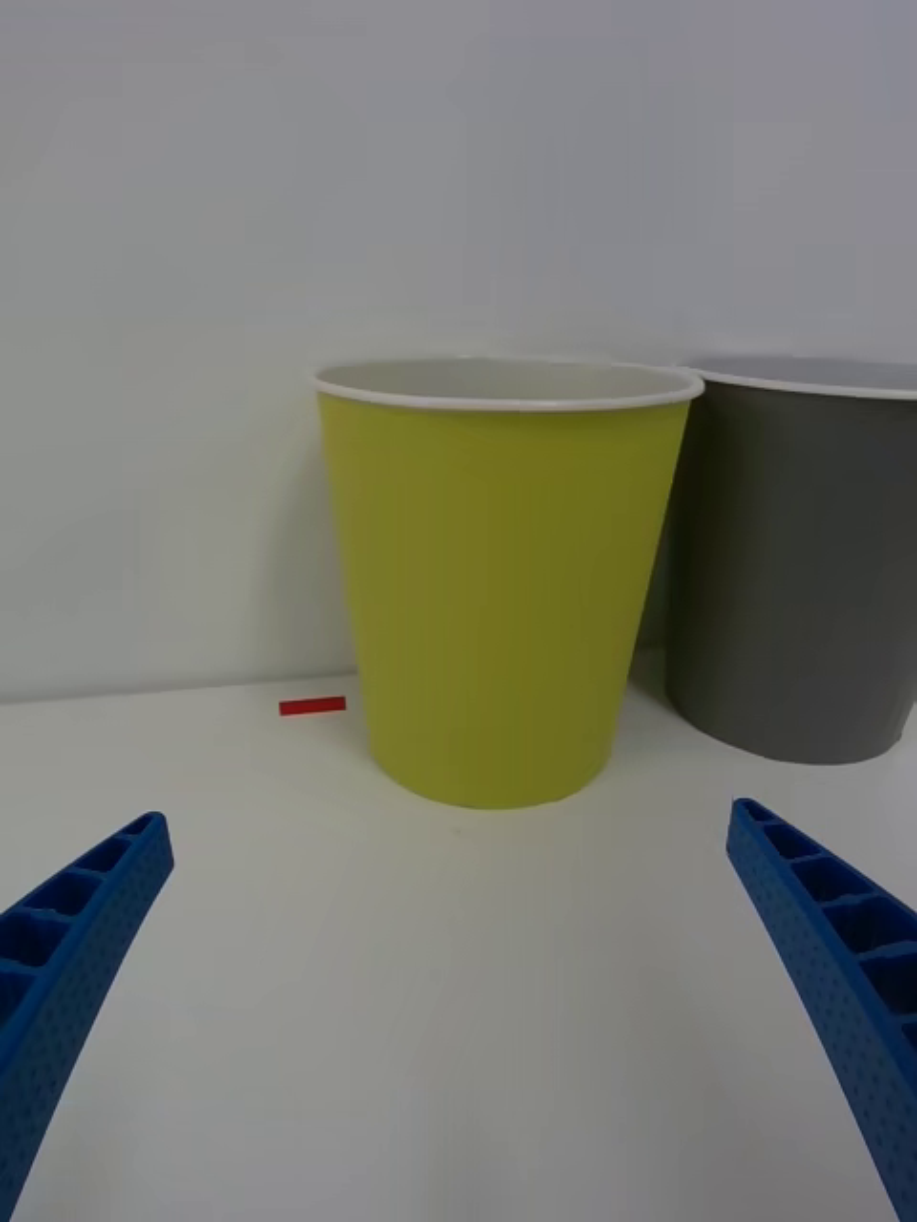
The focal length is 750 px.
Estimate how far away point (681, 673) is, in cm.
51.4
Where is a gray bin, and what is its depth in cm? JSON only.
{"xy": [793, 592], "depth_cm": 42.0}
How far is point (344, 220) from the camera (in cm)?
45.0
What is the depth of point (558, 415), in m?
0.31
